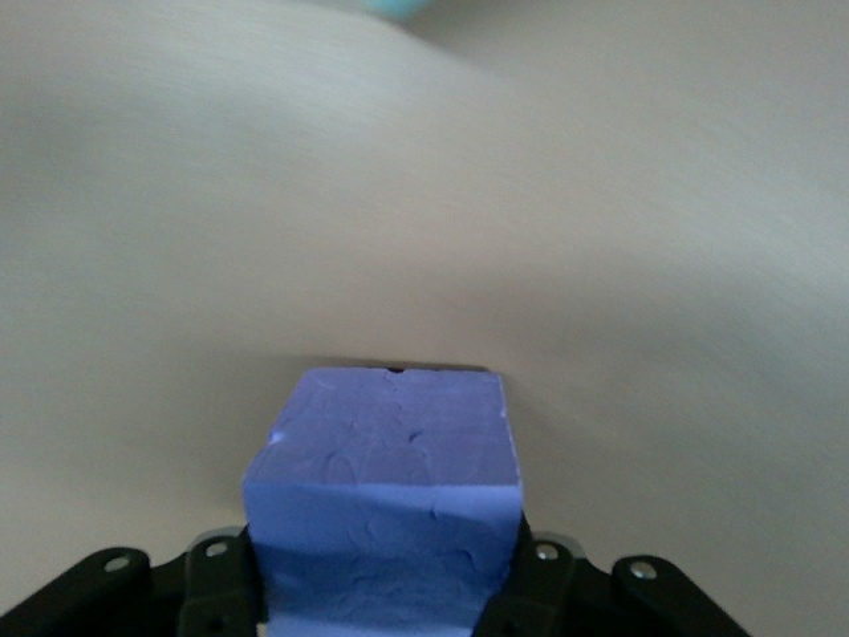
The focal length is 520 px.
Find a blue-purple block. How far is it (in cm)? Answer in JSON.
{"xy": [381, 490], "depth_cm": 10.5}
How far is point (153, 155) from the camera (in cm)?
16.1
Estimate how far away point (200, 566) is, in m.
0.107
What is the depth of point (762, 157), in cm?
14.4
